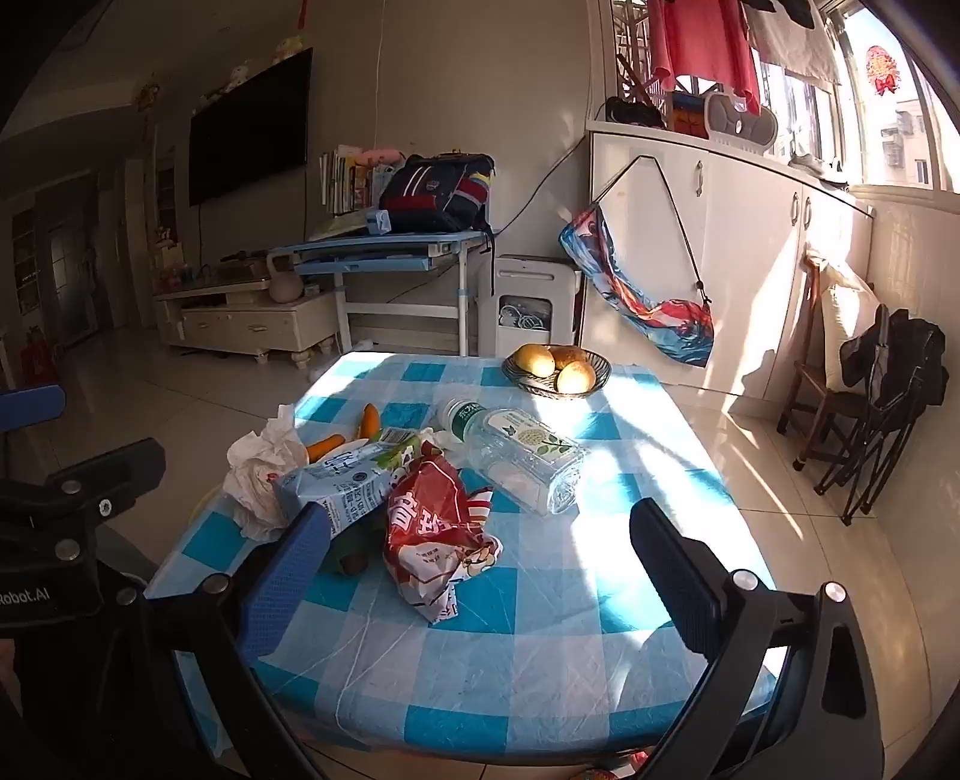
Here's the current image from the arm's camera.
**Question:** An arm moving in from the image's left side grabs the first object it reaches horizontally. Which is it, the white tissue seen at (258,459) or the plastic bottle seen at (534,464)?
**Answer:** the white tissue

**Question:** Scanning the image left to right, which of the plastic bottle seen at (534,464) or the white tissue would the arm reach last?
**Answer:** the plastic bottle

